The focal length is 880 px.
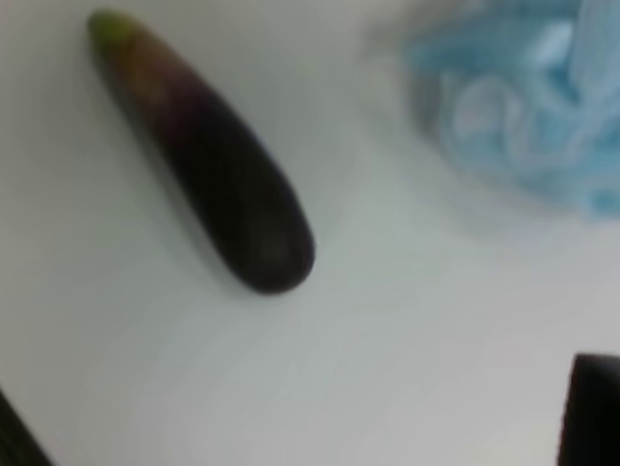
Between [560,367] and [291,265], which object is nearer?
[291,265]

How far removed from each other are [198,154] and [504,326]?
0.162m

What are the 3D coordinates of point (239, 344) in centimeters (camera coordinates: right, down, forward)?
(-3.1, 5.0, 39.1)

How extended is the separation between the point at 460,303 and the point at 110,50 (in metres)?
0.195

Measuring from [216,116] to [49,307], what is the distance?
111 mm

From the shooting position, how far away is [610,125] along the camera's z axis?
1.088ft

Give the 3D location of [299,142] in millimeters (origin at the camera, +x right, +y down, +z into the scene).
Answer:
(-5, -43, 414)

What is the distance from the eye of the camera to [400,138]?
423 mm

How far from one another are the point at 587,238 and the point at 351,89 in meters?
0.133

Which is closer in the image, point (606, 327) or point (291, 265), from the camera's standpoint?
point (291, 265)

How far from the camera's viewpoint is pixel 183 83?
14.95 inches

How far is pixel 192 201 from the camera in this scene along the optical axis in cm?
38.0

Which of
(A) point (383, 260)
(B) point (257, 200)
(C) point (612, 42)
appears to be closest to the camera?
(C) point (612, 42)

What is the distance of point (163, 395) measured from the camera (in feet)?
1.251

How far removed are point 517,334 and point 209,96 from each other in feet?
0.583

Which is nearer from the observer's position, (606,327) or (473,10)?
(473,10)

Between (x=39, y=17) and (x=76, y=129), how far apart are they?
0.056 m

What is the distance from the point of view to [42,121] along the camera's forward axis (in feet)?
1.304

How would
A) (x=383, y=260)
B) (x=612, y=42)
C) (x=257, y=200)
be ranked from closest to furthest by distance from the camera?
(x=612, y=42)
(x=257, y=200)
(x=383, y=260)

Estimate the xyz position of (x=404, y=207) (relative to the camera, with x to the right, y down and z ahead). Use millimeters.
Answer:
(44, -12, 416)

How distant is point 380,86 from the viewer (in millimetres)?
426

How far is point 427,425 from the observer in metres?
0.396

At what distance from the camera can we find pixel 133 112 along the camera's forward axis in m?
0.405
